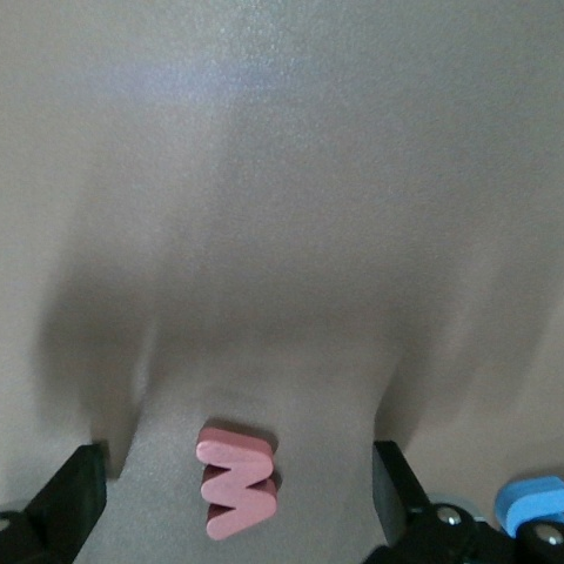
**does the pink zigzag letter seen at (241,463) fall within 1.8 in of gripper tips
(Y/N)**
Y.

